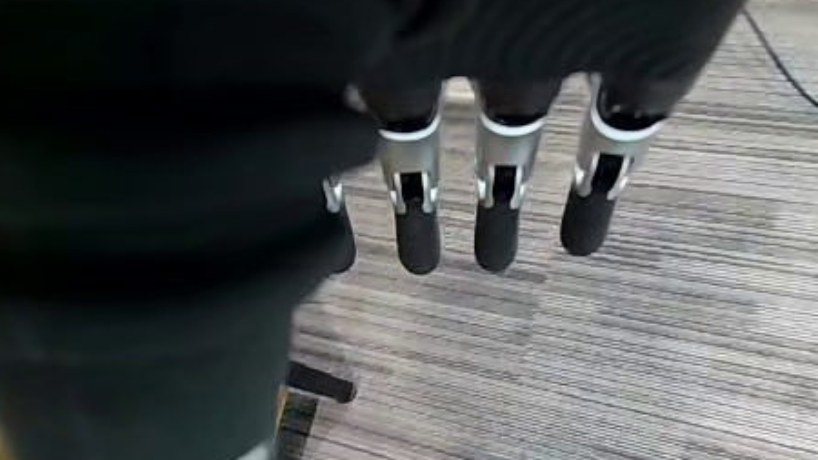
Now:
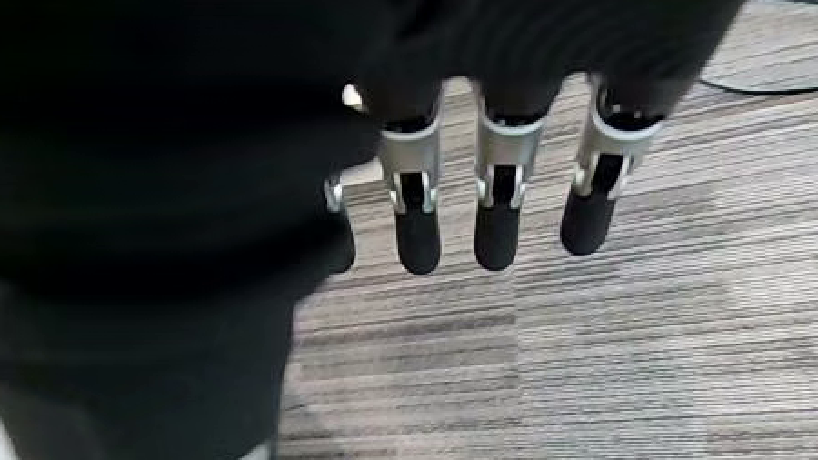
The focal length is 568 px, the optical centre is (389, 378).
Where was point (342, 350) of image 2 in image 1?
[371, 260]
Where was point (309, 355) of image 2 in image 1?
hidden
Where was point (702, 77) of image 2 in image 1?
[809, 92]
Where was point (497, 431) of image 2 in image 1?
[492, 381]
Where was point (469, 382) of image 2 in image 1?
[481, 328]
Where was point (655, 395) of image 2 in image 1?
[651, 391]
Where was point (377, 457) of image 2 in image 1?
[373, 372]
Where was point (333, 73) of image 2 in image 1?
on the gripper
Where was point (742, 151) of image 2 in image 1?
out of view
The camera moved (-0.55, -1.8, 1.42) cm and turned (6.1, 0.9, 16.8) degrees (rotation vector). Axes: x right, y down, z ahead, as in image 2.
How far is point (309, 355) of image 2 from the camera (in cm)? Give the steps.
Match in image 1: hidden, so can't triangulate
Depth by eye ≈ 68.8 cm
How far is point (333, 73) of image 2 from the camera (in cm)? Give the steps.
Match in image 1: it moves with the camera, so can't triangulate
Depth by eye ≈ 5.1 cm
